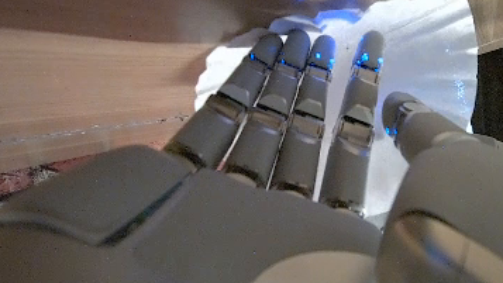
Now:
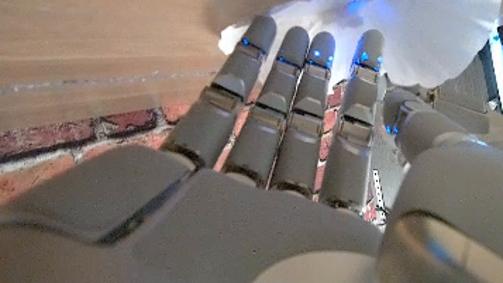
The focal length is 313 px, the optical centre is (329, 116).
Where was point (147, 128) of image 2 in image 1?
hidden
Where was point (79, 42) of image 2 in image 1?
out of view
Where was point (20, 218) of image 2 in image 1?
on the gripper
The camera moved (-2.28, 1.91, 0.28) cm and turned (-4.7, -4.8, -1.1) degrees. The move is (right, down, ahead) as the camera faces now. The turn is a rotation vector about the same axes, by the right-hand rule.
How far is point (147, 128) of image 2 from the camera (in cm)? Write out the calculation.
Match in image 1: hidden, so can't triangulate
Depth by eye ≈ 56.4 cm
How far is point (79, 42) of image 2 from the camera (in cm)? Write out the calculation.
Match in image 1: out of view, so can't triangulate
Depth by eye ≈ 18.1 cm
